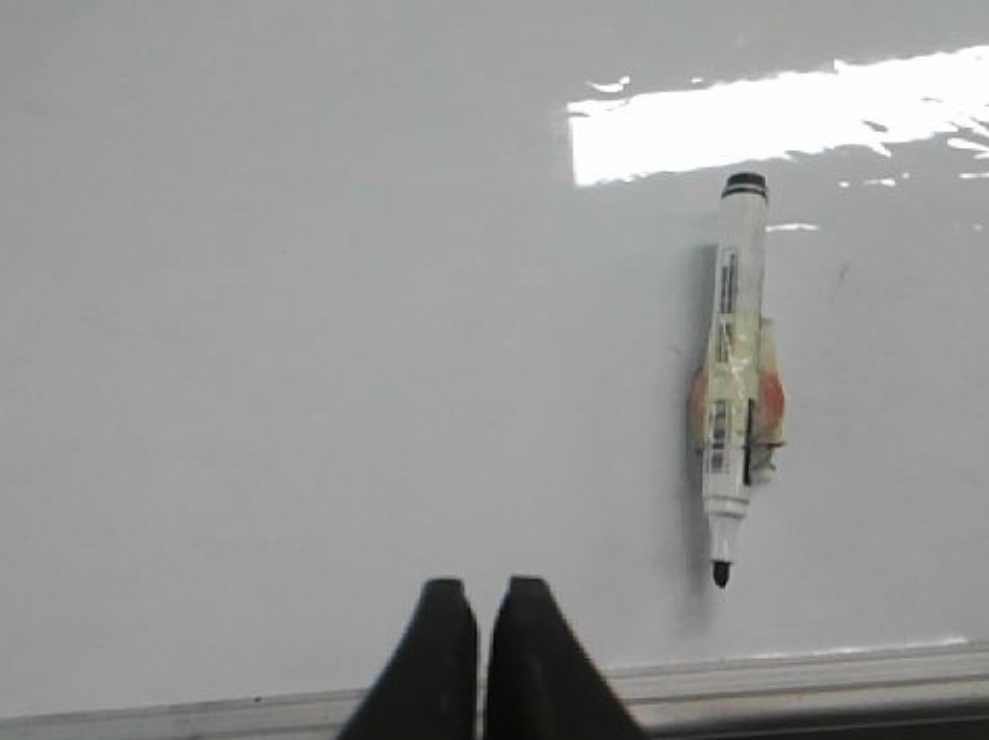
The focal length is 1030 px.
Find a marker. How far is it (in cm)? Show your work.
Location: (741, 256)
Edges: (721, 586), (740, 175)
Size in pixels = sqrt((740 - 721)^2 + (586 - 175)^2) = 411 px
Physical size ≈ 13.5 cm
Distance = focal length * physical size / size in pixels = 1030 * 13.5 / 411 = 33.8 cm
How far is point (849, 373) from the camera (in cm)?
34.9
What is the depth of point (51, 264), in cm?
37.5
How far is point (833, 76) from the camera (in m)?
0.39
